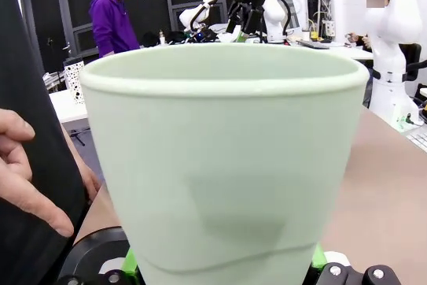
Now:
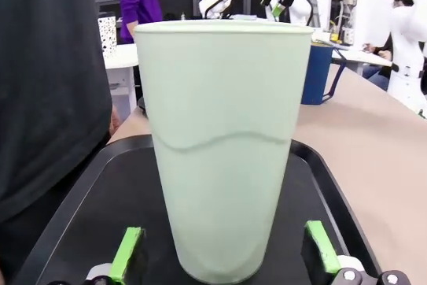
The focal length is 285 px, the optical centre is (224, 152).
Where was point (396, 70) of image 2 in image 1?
[378, 77]
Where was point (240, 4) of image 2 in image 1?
[217, 12]
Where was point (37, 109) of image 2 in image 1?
[5, 220]
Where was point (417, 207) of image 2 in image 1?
hidden
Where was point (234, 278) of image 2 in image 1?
out of view
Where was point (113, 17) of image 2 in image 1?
[81, 62]
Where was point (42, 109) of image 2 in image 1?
[9, 219]
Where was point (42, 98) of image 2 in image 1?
[7, 207]
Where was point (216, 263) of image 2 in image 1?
out of view
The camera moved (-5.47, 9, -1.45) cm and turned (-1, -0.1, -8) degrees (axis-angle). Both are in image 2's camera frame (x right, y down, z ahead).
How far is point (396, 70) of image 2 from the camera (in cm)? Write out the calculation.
Same point in image 1: (378, 77)
Lens distortion: too large to triangulate
Estimated depth ≈ 79.3 cm
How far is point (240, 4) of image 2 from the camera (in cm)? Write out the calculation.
Same point in image 1: (217, 12)
Lens distortion: too large to triangulate
Estimated depth ≈ 418.7 cm
